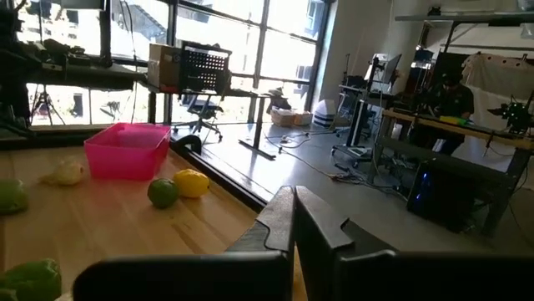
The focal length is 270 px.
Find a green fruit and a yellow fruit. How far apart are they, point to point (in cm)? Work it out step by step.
Green fruit: at (162, 188), depth ~ 43.4 cm
Yellow fruit: at (192, 182), depth ~ 47.0 cm
Gap across the image ~ 3.8 cm
Depth gap = 47.0 - 43.4 = 3.6 cm
Straight-line distance = sqrt(gap across the image**2 + depth gap**2) = sqrt(3.8**2 + 3.6**2) = 5.2 cm
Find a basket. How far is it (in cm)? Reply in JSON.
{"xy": [127, 150], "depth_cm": 49.1}
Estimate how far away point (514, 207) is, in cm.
306.2
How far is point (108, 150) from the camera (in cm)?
48.6
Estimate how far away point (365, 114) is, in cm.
411.6
